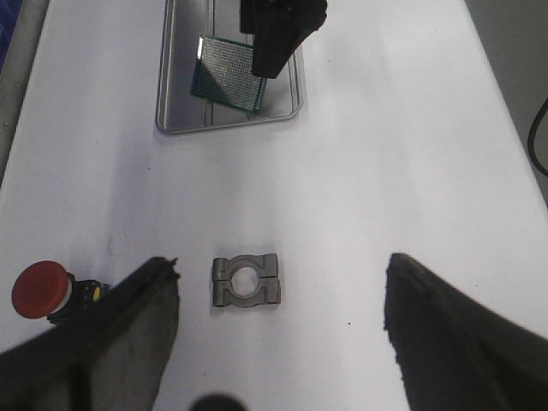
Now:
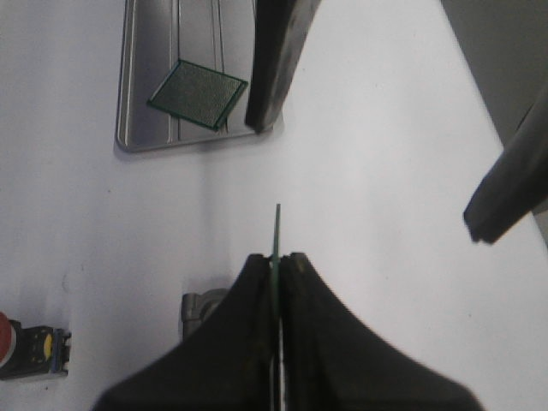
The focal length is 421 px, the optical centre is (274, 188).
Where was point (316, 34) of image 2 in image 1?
[341, 28]
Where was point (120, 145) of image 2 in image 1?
[159, 128]
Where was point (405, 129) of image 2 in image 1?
[422, 118]
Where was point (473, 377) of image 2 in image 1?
hidden
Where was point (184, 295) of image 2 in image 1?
[214, 259]
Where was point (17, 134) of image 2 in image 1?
[69, 116]
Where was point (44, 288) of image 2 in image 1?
[92, 250]
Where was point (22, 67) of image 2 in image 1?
[73, 56]
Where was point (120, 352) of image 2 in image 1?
hidden
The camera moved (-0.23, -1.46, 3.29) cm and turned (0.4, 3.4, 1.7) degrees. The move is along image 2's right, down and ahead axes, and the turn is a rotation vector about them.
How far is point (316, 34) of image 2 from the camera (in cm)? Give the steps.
Match in image 1: (341, 28)
Lens distortion: small
Without the rotation = (341, 28) rotated by (-0.4, -3.4, -1.7) degrees = (311, 31)
Shift in x = 311 - 316 = -5 px, too small to triangulate
Depth by eye: about 42.3 cm
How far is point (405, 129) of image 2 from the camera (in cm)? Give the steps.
Match in image 1: (422, 118)
Lens distortion: small
Without the rotation = (422, 118) rotated by (-0.4, -3.4, -1.7) degrees = (392, 118)
Shift in x = 392 - 405 = -13 px
Pixels from centre = 392 - 274 = 118 px
Depth = (focal length * move right - pixels from centre * move ahead) / shift = (421 * (-0.23) - 118 * 3.29) / (-13) = (-96.83 - 388.22) / (-13) = -485.05 / (-13) = 37.3 cm
